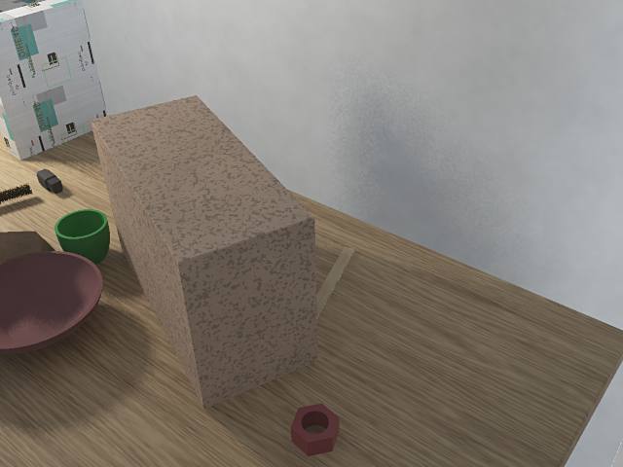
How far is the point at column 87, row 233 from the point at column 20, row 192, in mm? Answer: 130
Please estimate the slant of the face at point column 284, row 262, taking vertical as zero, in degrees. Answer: 0
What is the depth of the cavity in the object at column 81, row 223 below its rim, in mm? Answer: 37
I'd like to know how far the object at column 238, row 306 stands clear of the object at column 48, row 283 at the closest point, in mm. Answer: 33
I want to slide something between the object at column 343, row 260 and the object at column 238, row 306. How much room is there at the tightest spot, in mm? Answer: 12
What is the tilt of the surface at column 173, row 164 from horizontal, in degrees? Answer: 0
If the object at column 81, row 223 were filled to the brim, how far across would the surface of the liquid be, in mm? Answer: 45
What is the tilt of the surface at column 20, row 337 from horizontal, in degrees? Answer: 2
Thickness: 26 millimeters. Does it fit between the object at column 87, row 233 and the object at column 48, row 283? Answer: nope
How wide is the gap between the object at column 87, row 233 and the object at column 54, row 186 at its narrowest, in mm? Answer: 111
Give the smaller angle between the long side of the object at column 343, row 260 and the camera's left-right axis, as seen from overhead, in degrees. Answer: 68
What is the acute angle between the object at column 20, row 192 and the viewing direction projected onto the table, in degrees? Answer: 60
